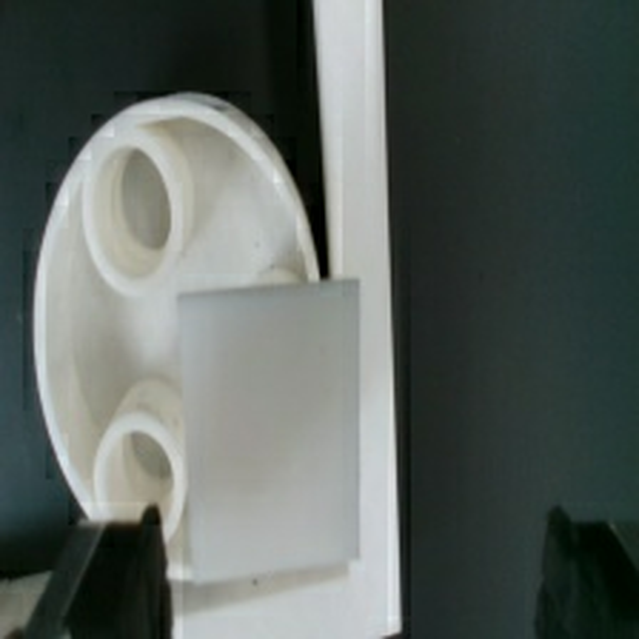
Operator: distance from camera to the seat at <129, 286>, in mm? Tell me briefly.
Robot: The depth of the seat at <129, 286> is 155 millimeters.
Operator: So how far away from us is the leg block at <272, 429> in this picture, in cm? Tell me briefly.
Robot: The range from the camera to the leg block at <272, 429> is 9.1 centimeters.
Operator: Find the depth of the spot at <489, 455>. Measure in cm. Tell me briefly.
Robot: The spot at <489, 455> is at a depth of 21.0 centimeters.
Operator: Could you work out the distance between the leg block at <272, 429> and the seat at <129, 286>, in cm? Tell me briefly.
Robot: The straight-line distance between the leg block at <272, 429> and the seat at <129, 286> is 8.7 centimeters.
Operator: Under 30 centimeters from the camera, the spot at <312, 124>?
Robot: yes
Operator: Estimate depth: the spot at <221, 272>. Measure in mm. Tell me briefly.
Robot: Measured from the camera, the spot at <221, 272> is 178 millimeters away.
